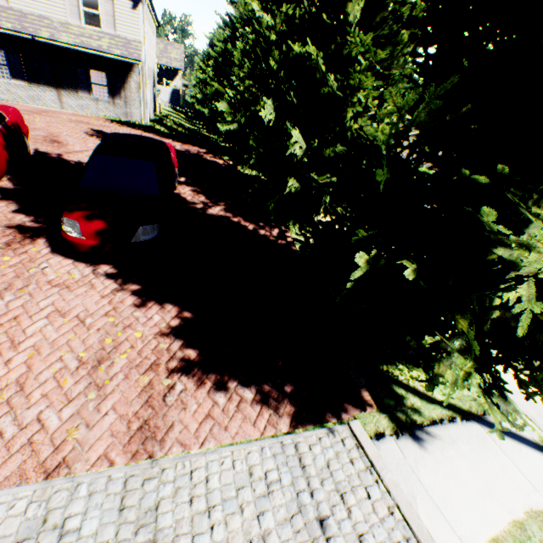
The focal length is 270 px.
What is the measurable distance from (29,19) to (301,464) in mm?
23579

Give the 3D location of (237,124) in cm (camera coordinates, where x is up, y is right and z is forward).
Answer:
(679, -158, 1252)

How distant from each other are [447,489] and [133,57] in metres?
22.3

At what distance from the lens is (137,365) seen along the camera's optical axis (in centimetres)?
418

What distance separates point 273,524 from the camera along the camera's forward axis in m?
3.00

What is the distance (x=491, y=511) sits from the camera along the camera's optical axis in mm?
3459

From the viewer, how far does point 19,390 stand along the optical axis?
358 centimetres

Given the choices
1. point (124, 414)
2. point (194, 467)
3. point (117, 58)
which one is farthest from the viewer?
point (117, 58)

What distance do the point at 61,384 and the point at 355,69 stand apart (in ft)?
28.2

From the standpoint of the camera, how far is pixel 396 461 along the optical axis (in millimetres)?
3777

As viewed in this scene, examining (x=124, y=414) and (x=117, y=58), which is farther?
(x=117, y=58)

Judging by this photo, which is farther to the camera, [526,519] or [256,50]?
[256,50]

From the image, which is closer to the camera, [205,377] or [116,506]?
[116,506]

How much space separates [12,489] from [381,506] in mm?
4158

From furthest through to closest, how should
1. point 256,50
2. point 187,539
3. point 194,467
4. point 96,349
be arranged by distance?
point 256,50, point 96,349, point 194,467, point 187,539

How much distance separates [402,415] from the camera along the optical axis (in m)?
4.43

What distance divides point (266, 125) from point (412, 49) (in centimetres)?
920

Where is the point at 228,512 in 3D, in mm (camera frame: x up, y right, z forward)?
(-2682, -478, 3027)

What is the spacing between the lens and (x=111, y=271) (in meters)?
5.53

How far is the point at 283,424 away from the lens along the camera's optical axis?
401 centimetres

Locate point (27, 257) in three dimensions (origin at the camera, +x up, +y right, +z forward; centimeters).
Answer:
(27, -477, 530)

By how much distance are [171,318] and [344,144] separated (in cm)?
400

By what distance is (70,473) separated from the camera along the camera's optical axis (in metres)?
3.08
